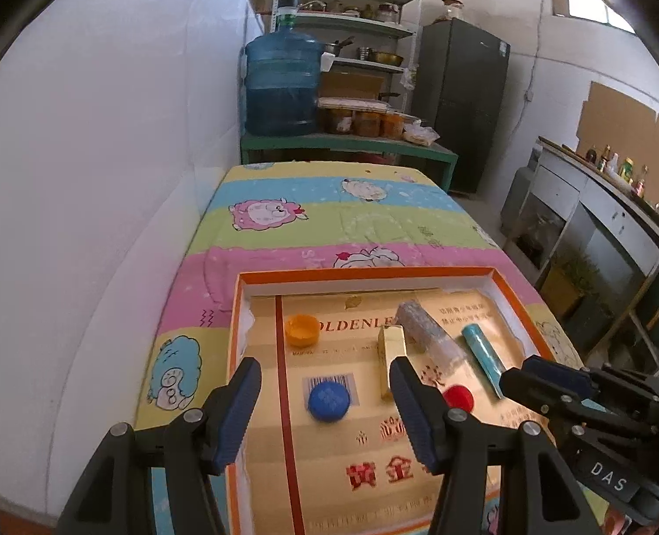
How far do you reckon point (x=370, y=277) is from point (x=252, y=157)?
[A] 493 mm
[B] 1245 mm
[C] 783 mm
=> C
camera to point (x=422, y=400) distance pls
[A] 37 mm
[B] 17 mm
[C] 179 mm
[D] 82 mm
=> D
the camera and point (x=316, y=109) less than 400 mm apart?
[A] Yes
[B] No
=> B
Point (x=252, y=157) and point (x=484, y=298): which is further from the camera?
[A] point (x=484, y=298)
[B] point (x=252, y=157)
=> B
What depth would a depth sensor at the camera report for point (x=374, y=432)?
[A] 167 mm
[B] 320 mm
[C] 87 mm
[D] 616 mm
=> A
